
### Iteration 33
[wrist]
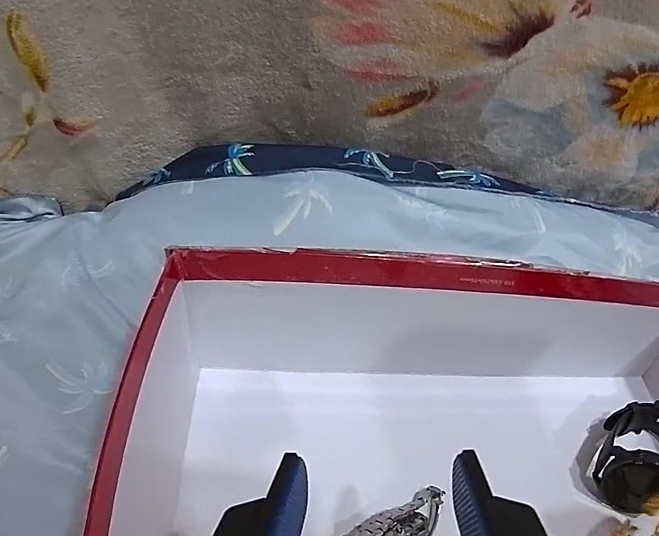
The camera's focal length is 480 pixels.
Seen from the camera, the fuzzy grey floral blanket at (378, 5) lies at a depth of 11.1 in.
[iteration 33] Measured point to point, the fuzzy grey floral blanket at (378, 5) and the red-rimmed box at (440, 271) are 7.3 in apart.

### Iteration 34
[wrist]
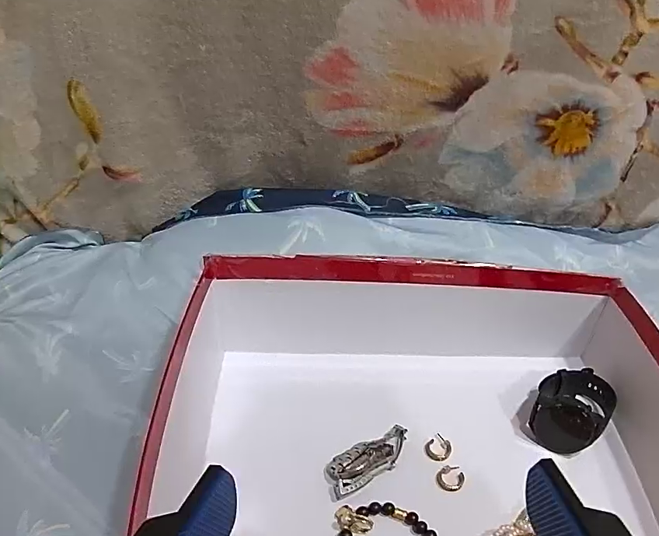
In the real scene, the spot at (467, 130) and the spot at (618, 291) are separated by 8.3 in, point to point.
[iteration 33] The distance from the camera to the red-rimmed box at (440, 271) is 9.3 in.
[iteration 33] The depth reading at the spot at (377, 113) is 13.9 in.
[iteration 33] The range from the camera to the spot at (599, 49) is 11.4 in.
